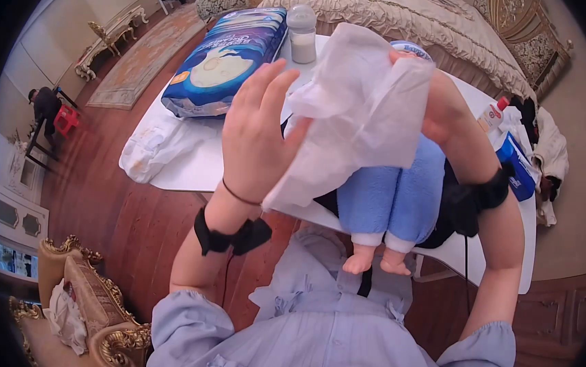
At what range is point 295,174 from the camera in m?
0.274

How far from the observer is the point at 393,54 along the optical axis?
0.172 m

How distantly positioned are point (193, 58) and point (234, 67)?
146mm

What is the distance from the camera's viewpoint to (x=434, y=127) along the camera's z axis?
17.1 centimetres

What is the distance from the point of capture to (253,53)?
36.7 centimetres

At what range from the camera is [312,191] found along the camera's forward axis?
284 mm

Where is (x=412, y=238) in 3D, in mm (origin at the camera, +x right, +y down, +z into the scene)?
(179, 81, 270)

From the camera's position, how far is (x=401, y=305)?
37.6 centimetres

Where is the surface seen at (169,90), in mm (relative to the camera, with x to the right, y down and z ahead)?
(-266, -200, 360)

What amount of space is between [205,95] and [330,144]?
24.3 centimetres

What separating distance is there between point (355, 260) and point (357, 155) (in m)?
0.149

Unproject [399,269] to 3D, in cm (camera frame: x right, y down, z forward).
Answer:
(17.3, 14.0, 28.8)

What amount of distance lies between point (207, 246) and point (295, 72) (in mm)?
220

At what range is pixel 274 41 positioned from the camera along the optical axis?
41.5 cm

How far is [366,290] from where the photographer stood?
0.379m

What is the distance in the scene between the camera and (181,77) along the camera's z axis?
1.194ft

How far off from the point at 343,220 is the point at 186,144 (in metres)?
0.360

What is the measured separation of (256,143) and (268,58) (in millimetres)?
313
